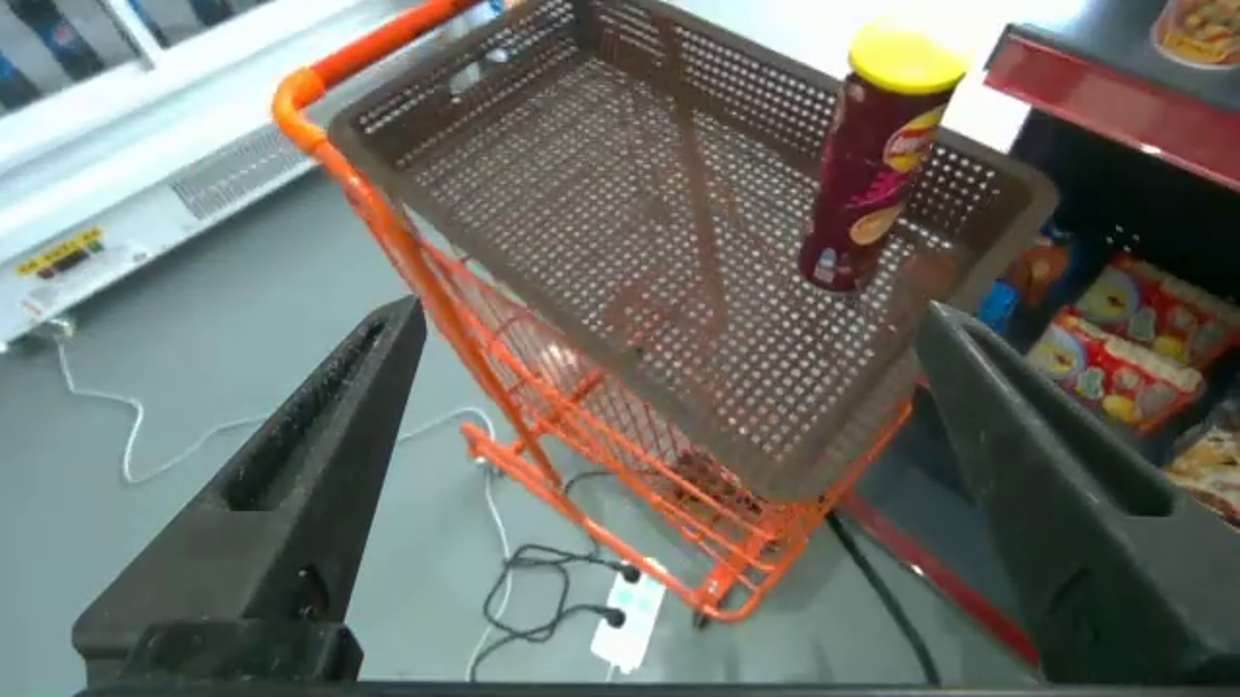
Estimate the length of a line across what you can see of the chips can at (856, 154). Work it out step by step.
True size ≈ 6.5 cm
Edges: (826, 141), (913, 179)
Apparent size = sqrt((913 - 826)^2 + (179 - 141)^2) = 95 px
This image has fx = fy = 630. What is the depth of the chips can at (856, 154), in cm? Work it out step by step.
Depth = focal length * true size / apparent size = 630 * 6.5 / 95 = 43.1 cm
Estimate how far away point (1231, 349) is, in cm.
74.2
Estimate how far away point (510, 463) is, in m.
1.223
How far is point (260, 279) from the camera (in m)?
1.616
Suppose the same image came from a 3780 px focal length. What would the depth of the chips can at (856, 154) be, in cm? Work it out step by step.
Depth = focal length * true size / apparent size = 3780 * 6.5 / 95 = 258.6 cm
